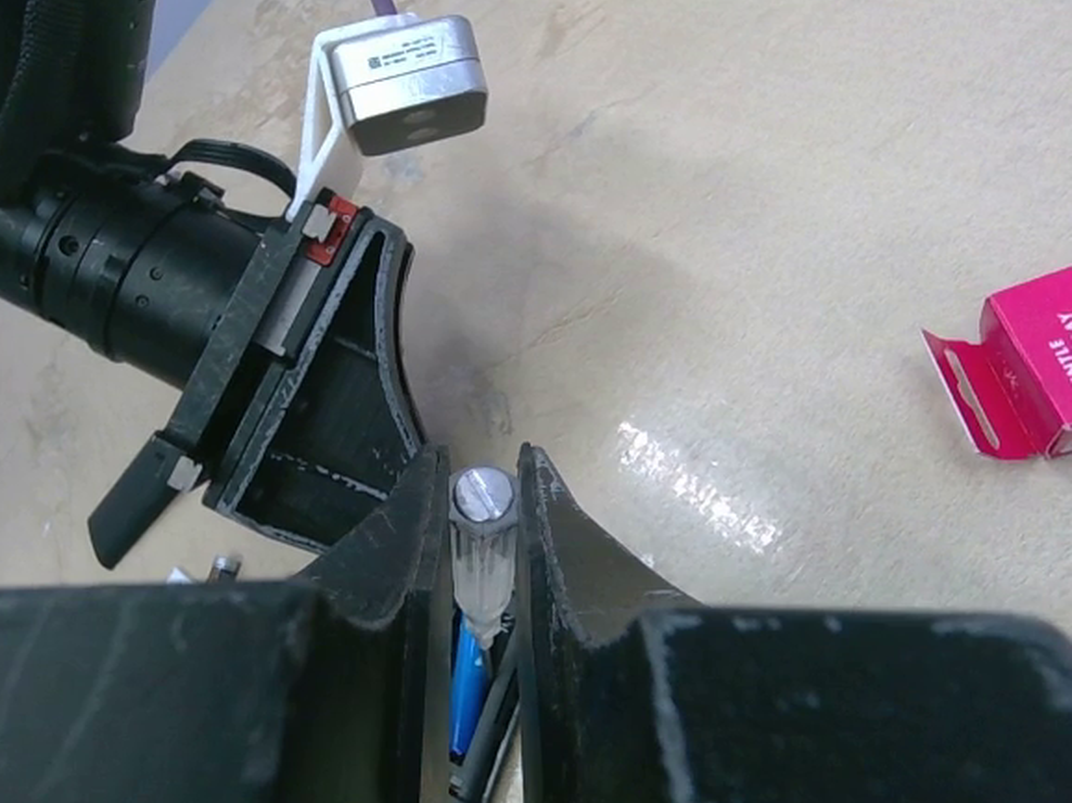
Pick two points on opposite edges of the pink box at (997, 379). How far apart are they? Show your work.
Physical size ≈ 4.1 cm
Endpoints: (997, 293), (997, 457)
Size in pixels = 457 - 293 = 164 px
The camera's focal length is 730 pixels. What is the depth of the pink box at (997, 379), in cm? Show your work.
Depth = focal length × physical size / size in pixels = 730 × 4.1 / 164 = 18.2 cm
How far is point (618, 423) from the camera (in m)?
0.25
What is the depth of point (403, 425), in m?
0.22
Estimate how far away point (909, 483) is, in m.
0.20
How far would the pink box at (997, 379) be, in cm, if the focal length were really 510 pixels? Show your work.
Depth = focal length × physical size / size in pixels = 510 × 4.1 / 164 = 12.8 cm
